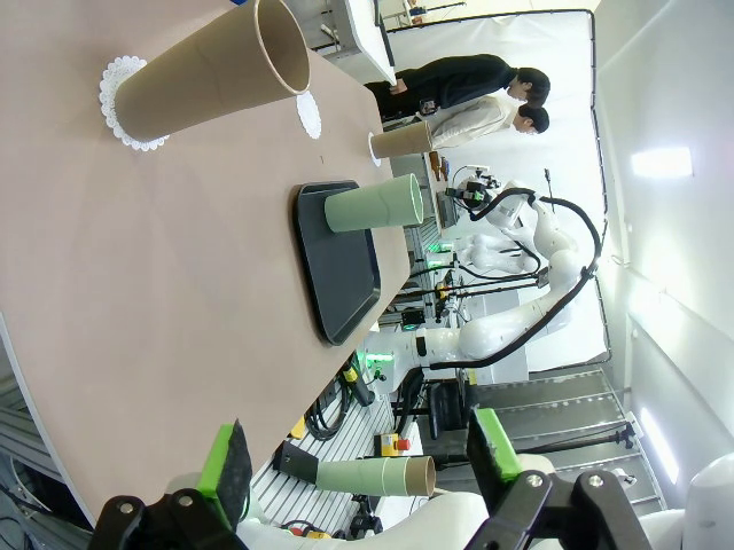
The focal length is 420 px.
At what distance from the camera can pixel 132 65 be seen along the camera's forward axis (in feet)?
0.999

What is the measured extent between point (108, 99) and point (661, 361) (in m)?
4.267

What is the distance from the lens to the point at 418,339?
1.172 metres

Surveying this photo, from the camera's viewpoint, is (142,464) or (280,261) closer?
(142,464)

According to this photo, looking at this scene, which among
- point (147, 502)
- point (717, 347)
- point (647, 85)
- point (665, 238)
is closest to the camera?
point (147, 502)

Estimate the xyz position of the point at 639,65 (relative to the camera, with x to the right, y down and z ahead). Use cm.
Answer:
(232.3, -183.5, 265.3)

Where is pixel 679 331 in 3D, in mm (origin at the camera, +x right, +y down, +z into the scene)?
(2674, 434, 2824)

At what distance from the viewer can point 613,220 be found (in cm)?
378.1

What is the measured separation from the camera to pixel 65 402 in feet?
0.735

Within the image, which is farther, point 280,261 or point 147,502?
point 280,261

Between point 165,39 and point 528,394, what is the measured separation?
4722mm

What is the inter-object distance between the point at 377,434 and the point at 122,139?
1.123 meters

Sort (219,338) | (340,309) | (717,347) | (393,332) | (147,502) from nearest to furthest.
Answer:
(147,502)
(219,338)
(340,309)
(393,332)
(717,347)

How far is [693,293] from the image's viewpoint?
8.447ft

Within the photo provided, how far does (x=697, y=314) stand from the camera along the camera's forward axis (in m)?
2.526

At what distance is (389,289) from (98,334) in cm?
81.6

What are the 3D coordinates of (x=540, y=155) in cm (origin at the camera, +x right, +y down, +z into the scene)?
(139.7, -101.1, 303.8)

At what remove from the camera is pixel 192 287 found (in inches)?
14.79

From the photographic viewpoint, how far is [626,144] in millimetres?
3271

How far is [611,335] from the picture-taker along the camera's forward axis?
4077mm

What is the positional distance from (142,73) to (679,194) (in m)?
3.561

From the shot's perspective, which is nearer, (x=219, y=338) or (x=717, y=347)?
(x=219, y=338)

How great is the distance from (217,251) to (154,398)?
17.2 cm
